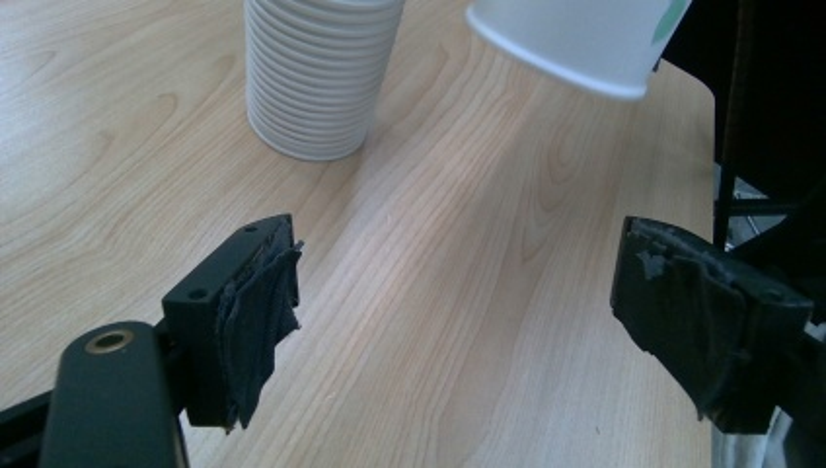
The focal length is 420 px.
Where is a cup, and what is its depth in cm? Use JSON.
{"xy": [320, 41], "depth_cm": 18.1}
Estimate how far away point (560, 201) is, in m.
0.284
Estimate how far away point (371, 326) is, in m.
0.199
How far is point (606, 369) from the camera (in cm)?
22.4
